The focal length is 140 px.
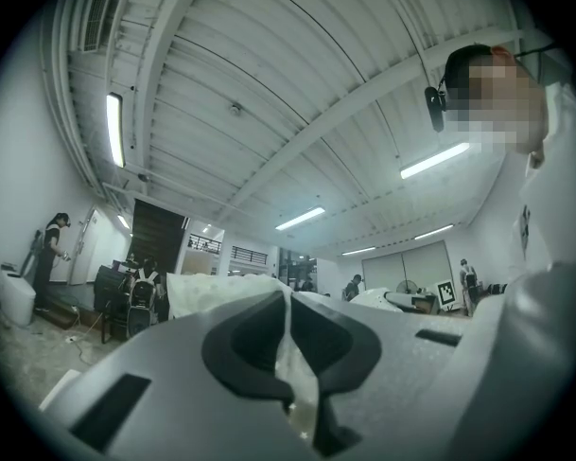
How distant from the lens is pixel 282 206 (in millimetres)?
2882

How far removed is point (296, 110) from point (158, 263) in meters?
4.679

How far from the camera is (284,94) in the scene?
1.031 meters

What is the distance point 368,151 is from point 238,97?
1662 millimetres

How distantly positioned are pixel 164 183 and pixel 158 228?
4.471 feet

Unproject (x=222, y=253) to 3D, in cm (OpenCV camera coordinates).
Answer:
(-151.4, 54.1, 313.6)

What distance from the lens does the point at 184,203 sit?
267.0cm

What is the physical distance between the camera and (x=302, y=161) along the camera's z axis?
5.955 feet

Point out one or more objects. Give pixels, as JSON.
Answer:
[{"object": "mat", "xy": [289, 367]}]

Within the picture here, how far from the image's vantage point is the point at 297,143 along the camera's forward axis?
1432 millimetres

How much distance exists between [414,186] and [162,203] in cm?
490.1

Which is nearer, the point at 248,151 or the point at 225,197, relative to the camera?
the point at 248,151

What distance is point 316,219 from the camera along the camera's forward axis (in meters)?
3.329

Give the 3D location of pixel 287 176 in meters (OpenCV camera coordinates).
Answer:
(-0.014, -0.829, 2.096)

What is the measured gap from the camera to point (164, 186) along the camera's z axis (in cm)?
221.4

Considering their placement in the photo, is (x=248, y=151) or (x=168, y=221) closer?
(x=248, y=151)

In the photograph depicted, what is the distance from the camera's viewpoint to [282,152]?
1.608 meters

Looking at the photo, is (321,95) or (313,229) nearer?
(321,95)
